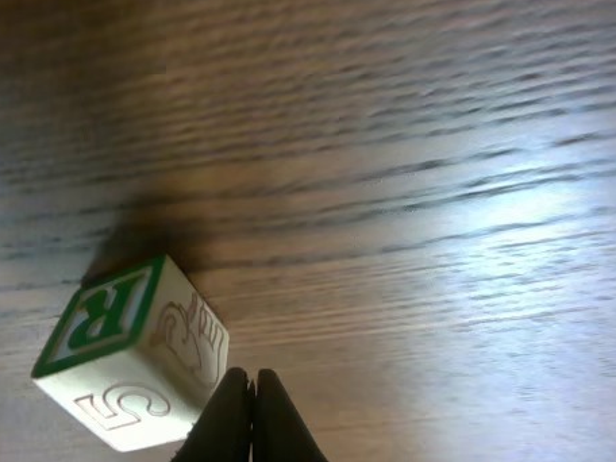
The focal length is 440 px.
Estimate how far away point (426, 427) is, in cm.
14.3
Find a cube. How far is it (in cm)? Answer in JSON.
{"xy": [131, 364], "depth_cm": 8.7}
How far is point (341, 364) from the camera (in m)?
0.128
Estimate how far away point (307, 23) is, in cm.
7.8
